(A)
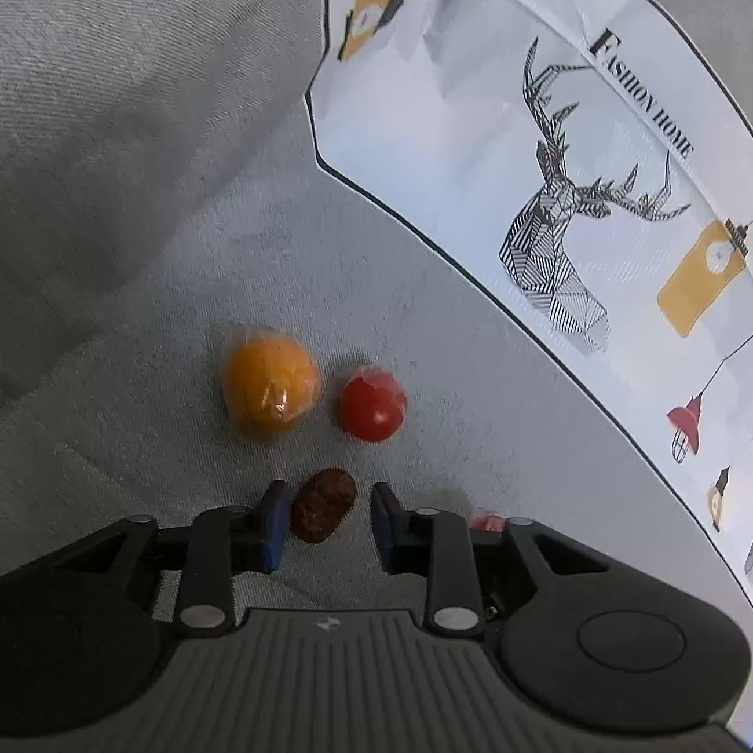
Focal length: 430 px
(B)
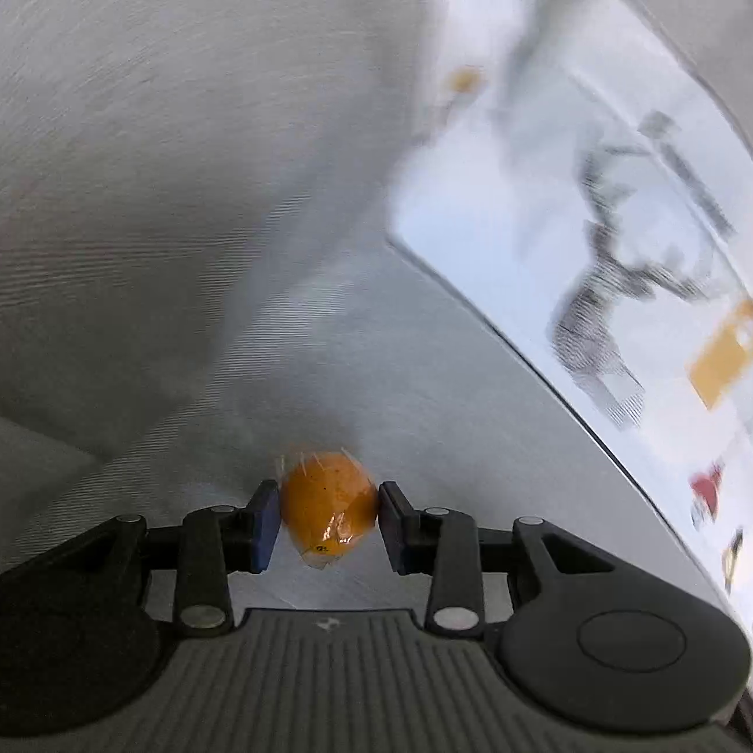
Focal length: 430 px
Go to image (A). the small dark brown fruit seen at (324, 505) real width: 2.3 cm.
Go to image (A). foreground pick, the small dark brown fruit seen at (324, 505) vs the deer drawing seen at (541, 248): The small dark brown fruit.
